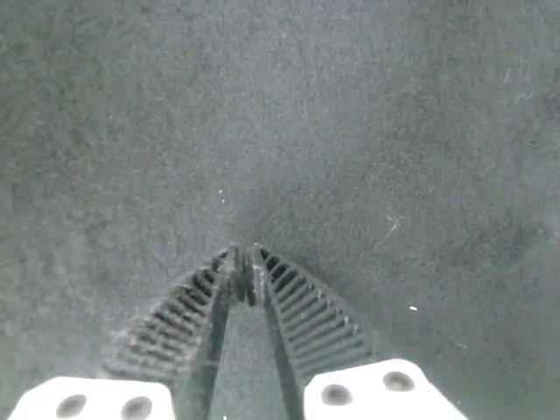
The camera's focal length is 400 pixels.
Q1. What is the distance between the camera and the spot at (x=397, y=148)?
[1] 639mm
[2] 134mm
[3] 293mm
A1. 2

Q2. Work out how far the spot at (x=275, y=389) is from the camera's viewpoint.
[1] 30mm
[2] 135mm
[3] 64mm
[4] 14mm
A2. 2

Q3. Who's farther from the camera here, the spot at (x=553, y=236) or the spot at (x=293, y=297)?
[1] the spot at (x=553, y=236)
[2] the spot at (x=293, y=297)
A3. 1

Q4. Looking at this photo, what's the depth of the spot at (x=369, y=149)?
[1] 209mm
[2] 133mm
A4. 2

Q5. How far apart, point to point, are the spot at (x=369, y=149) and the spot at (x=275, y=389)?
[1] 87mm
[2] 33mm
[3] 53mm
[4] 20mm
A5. 1

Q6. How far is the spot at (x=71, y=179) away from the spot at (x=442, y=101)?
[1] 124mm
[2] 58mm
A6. 1

